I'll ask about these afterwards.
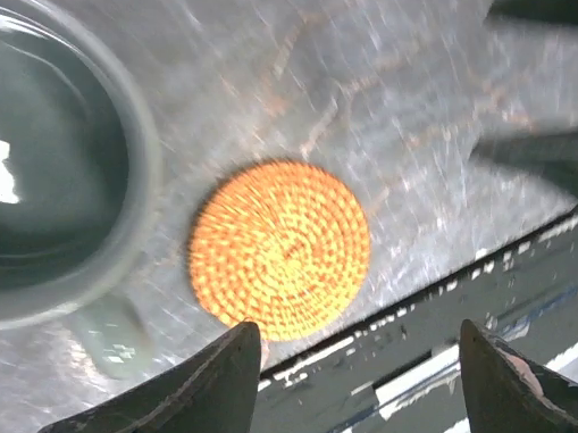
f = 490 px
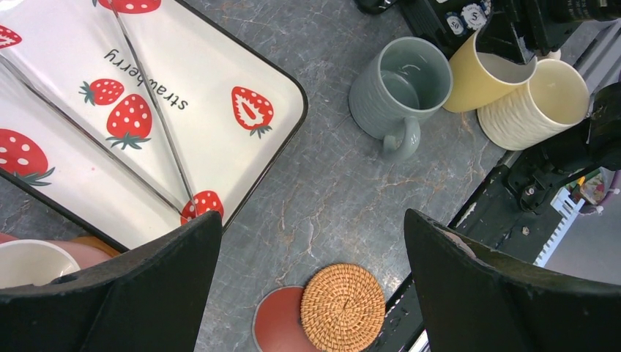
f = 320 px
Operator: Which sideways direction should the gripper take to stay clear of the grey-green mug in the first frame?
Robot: Right.
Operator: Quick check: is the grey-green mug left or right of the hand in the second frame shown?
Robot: Right.
